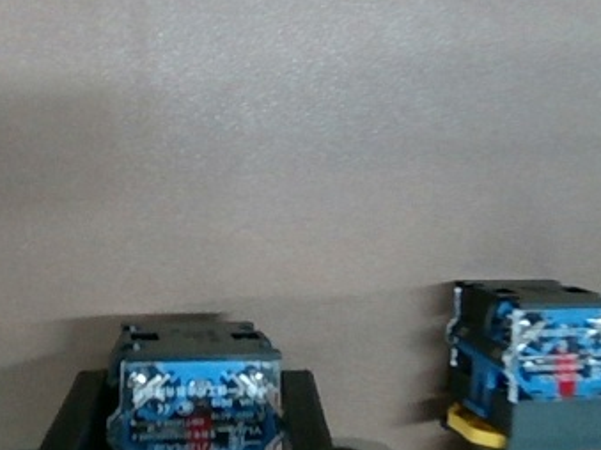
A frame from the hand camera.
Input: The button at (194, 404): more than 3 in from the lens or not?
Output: Yes.
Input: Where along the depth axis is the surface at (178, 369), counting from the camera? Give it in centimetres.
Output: 14 cm.
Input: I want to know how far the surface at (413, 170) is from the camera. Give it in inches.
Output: 7 in.
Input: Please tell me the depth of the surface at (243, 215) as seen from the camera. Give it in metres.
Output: 0.18 m.
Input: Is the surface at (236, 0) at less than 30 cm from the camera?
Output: Yes.
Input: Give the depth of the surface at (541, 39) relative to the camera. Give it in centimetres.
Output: 19 cm.
